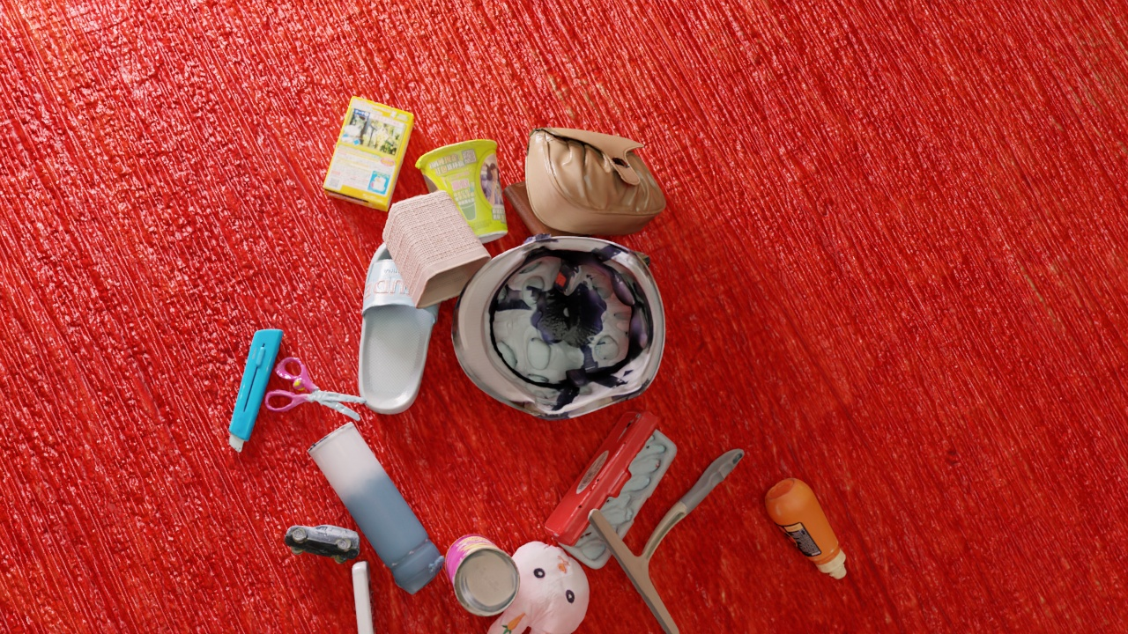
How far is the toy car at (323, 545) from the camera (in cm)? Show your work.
Opposite edges: (285, 533), (359, 550)
Physical size across the line of sight ≈ 9.3 cm
Size in pixels = √((359 - 285)² + (550 - 533)²) = 76 px
Focal length ≈ 810 px
Depth = focal length · physical size / size in pixels = 810 · 9.3 / 76 = 99.1 cm
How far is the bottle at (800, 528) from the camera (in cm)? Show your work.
Opposite edges: (768, 490), (845, 575)
Physical size across the line of sight ≈ 15.5 cm
Size in pixels = √((845 - 768)² + (575 - 490)²) = 115 px
Depth = focal length · physical size / size in pixels = 810 · 15.5 / 115 = 109.2 cm
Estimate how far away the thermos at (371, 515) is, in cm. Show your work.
Opposite edges: (329, 433), (429, 582)
Physical size across the line of sight ≈ 22.1 cm
Size in pixels = √((429 - 329)² + (582 - 433)²) = 179 px
Depth = focal length · physical size / size in pixels = 810 · 22.1 / 179 = 100.0 cm
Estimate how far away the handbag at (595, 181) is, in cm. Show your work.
Opposite edges: (525, 190), (662, 190)
Physical size across the line of sight ≈ 18.2 cm
Size in pixels = 662 - 525 = 137 px
Depth = focal length · physical size / size in pixels = 810 · 18.2 / 137 = 107.6 cm
